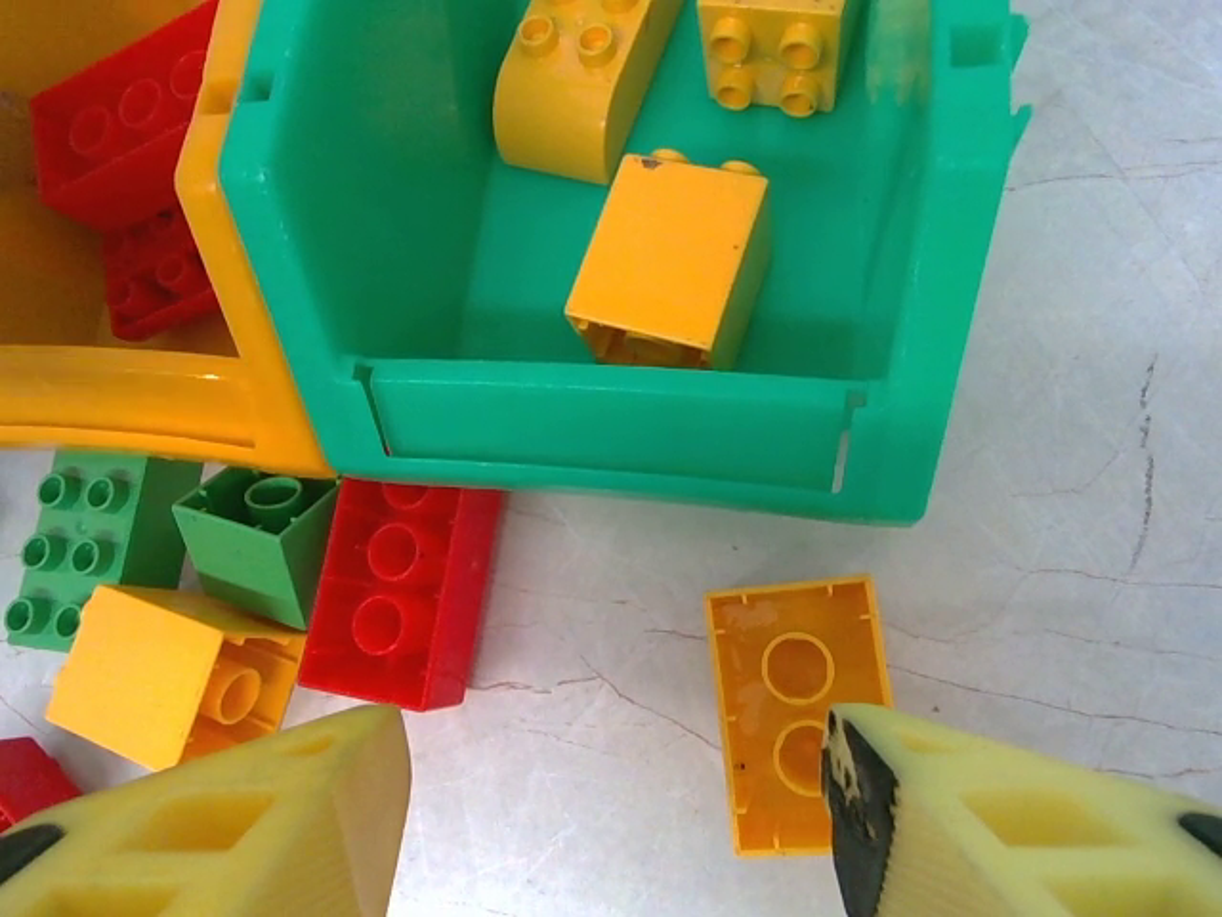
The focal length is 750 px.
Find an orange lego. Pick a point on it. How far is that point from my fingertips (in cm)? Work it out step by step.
Where the fingertips would meet: at (614, 744), depth ≈ 9.3 cm
Orange lego: at (795, 648), depth ≈ 14.2 cm
Forward = object depth − fingertip depth = 14.2 − 9.3 = 4.9 cm
Right of the fingertips ≈ 3.5 cm
Down from the fingertips ≈ 0.0 cm
Total distance = √(forward² + right² + down²) = √(4.9² + 3.5² + 0.0²) = 6.0 cm
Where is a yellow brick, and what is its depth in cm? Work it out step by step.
Pixel: (583, 58)
Opposite edges: (511, 48), (640, 100)
Size in the image = √((640 − 511)² + (100 − 48)²) = 139 px
Physical size ≈ 3.5 cm
Distance from the camera = focal length × physical size ÷ size in the image = 750 × 3.5 ÷ 139 = 18.9 cm
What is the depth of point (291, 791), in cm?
6.9
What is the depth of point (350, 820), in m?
0.07
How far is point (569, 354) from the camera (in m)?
0.19
